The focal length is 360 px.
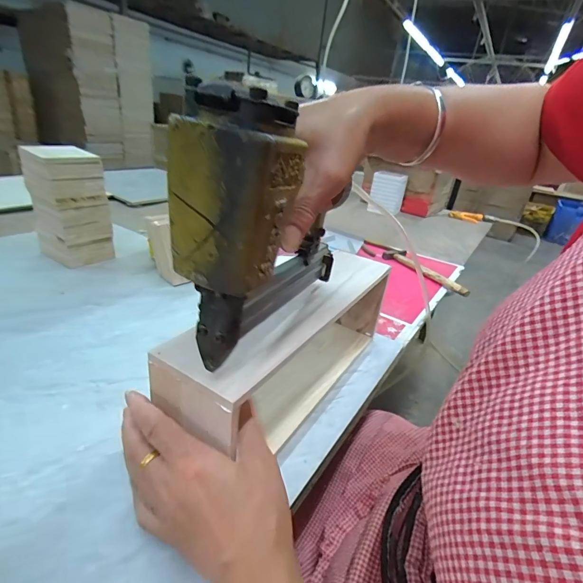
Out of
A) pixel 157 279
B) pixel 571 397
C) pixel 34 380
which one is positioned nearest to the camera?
pixel 571 397

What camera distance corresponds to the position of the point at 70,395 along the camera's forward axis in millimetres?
395

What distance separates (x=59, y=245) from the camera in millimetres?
655

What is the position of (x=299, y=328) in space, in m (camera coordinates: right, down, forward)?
(0.008, 0.035, 0.334)

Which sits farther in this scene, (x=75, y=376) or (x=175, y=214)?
(x=75, y=376)

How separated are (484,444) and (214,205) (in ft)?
0.56

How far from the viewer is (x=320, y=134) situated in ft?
0.77

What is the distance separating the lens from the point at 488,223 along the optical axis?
4.816 ft

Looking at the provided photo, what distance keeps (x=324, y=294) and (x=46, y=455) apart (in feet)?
1.02

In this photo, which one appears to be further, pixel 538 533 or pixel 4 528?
pixel 4 528

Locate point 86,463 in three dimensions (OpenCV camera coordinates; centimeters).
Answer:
(-18.7, 15.7, 32.4)

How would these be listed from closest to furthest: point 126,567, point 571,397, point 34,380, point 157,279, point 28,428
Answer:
1. point 571,397
2. point 126,567
3. point 28,428
4. point 34,380
5. point 157,279

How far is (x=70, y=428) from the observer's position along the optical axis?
35.6cm

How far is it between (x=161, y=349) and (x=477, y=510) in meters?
0.23

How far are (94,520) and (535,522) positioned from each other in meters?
0.31

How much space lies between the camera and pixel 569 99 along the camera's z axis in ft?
0.93

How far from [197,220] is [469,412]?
0.17 metres

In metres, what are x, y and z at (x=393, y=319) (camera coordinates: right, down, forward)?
(0.184, 0.050, 0.643)

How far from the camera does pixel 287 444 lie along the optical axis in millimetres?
366

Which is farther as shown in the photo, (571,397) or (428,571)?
(428,571)

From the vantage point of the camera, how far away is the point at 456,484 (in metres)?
0.16

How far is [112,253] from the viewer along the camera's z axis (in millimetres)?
717

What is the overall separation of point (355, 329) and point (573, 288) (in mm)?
396
